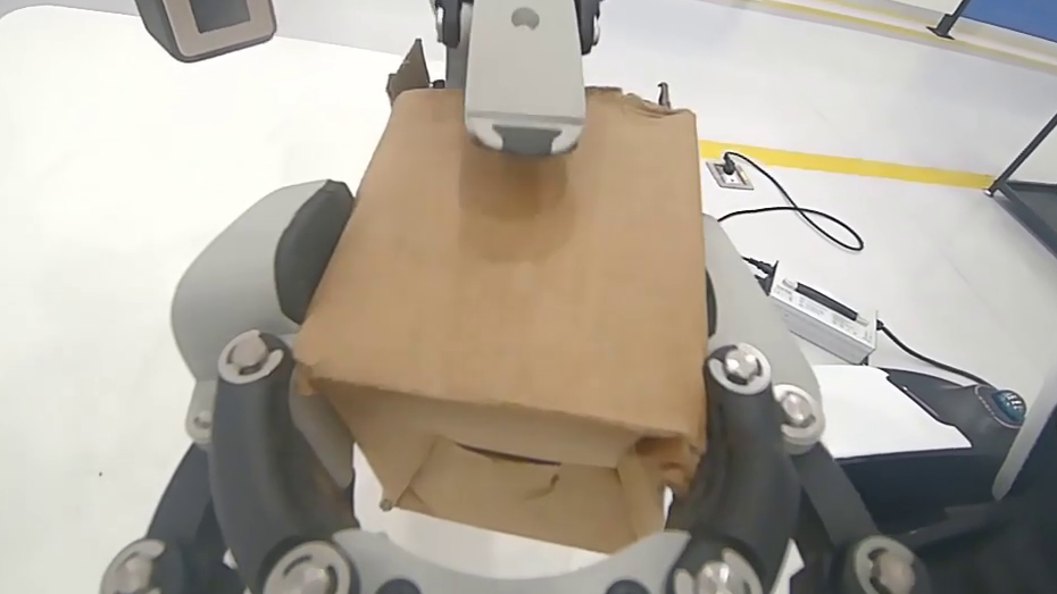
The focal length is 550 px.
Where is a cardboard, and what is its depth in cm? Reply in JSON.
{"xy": [505, 325], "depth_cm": 9.0}
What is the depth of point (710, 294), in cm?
10.4
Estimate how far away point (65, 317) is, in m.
0.266
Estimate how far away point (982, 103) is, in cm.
253.3
